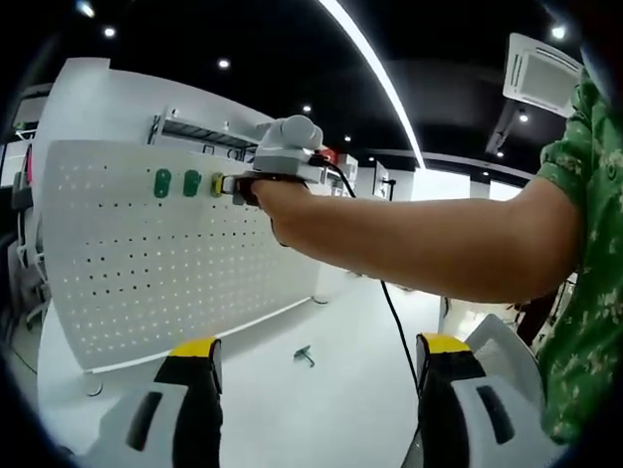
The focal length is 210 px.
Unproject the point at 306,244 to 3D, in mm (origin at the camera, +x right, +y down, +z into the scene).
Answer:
(-5, 10, 193)

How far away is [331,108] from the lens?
3310 millimetres

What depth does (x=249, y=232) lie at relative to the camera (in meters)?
0.427

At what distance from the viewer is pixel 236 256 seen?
1.345 ft

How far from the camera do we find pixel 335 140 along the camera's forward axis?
487.8 centimetres

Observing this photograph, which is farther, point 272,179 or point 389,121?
point 389,121

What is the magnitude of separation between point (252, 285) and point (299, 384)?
9.61 inches

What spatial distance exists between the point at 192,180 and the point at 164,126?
2.226m

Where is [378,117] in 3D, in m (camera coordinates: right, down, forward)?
(1.250, -2.199, 3.403)

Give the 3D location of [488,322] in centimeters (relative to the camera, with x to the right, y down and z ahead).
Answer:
(34.1, 16.7, 27.2)

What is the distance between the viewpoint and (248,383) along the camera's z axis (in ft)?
0.928

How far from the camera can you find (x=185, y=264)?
0.317m

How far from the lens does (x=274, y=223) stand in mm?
221

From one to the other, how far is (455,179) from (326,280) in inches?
223.08

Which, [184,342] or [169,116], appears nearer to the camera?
[184,342]

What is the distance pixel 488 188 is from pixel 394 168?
2.850 metres

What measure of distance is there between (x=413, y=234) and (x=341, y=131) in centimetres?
488.3

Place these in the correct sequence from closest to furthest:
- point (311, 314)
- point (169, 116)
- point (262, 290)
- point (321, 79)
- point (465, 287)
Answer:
point (465, 287) → point (262, 290) → point (311, 314) → point (169, 116) → point (321, 79)

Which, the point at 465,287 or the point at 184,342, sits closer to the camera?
the point at 465,287

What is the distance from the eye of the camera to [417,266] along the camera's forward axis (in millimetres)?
139

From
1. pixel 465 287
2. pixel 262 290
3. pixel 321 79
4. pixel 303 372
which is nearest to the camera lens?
pixel 465 287

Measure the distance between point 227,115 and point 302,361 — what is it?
10.774 ft

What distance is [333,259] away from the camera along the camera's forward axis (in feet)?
0.596
